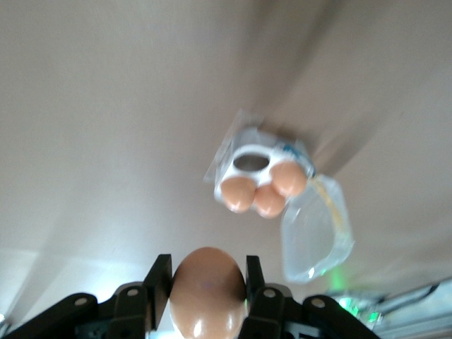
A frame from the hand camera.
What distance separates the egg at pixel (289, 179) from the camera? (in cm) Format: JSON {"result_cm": 29.8}
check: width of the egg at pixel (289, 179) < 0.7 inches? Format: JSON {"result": false}
